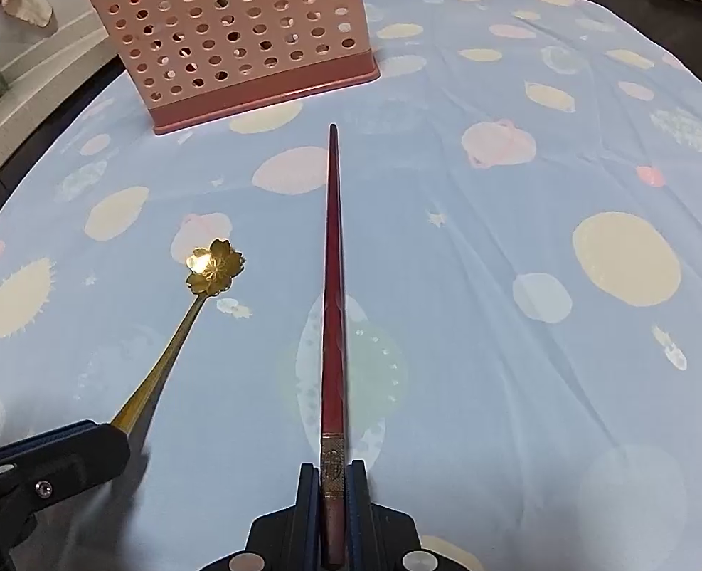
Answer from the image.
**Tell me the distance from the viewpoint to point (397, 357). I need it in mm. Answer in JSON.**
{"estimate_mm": 152}

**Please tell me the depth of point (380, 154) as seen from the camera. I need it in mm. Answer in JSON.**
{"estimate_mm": 234}

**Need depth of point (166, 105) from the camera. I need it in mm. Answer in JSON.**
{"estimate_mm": 309}

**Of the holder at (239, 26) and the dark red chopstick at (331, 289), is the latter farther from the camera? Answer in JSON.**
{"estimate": false}

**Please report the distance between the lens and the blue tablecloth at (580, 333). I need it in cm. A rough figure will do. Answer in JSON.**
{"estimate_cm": 14}

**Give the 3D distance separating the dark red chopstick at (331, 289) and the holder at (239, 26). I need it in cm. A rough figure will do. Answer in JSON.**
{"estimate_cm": 22}

